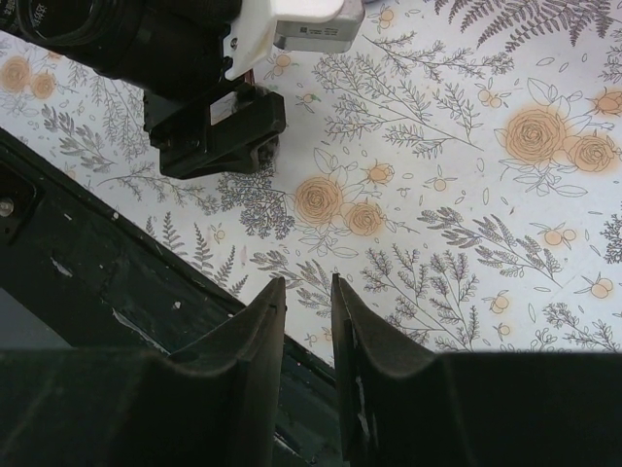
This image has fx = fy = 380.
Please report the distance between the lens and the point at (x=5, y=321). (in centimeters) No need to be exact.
around 38 cm
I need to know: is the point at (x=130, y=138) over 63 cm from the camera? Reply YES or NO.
NO
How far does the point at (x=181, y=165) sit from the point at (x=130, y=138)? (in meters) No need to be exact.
around 0.16 m
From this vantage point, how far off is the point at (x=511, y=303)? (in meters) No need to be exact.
around 0.28 m
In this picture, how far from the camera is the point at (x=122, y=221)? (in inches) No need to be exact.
around 14 in
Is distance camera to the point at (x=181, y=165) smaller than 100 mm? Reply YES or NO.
NO
